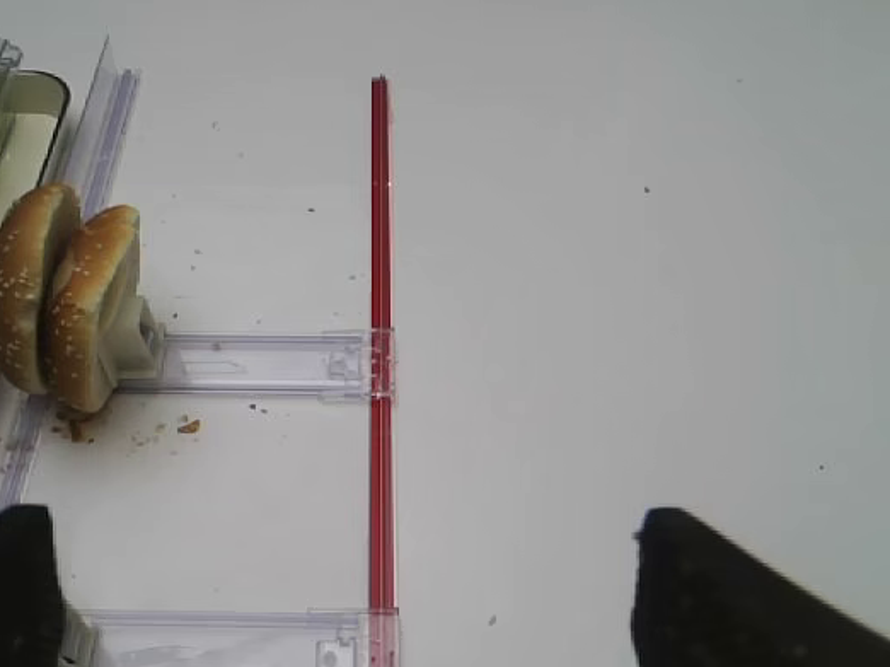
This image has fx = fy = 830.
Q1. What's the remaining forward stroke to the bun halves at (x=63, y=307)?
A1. About 0.211 m

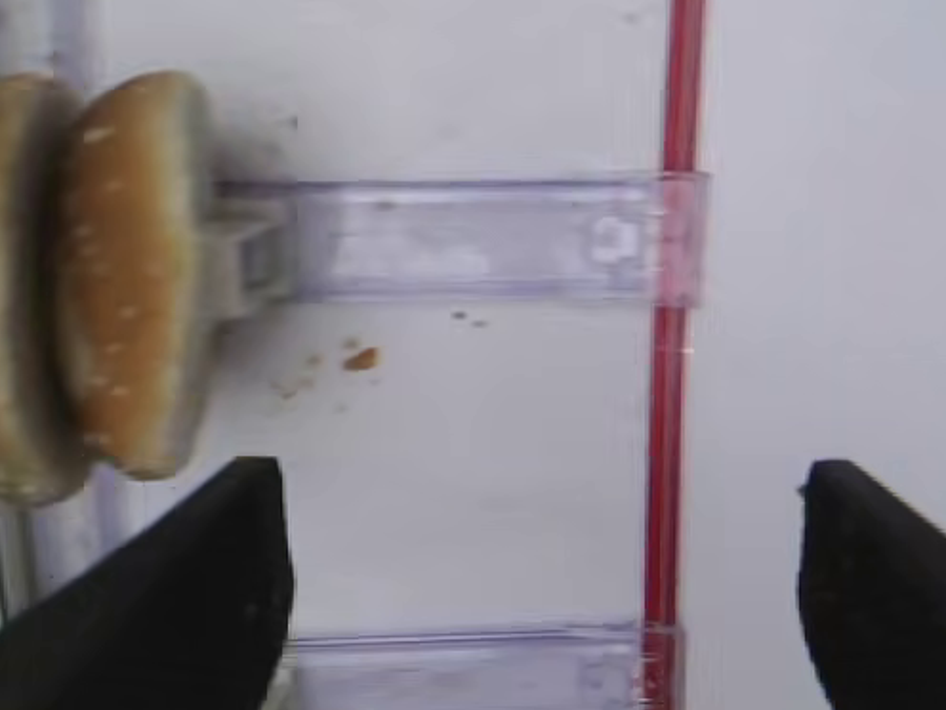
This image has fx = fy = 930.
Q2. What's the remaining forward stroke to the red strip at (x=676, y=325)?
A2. About 0.145 m

